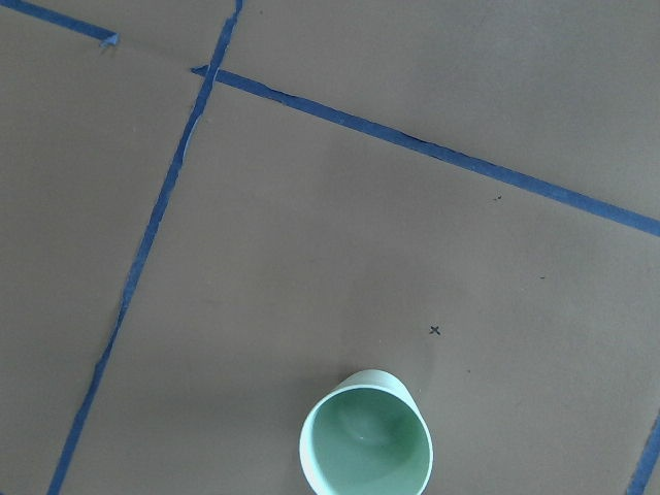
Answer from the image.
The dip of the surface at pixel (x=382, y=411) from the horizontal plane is 1°.
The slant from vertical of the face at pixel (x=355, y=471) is 6°.
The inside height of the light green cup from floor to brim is 7.8 cm.
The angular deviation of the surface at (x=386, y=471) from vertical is 6°.
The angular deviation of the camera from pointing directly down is 9°.
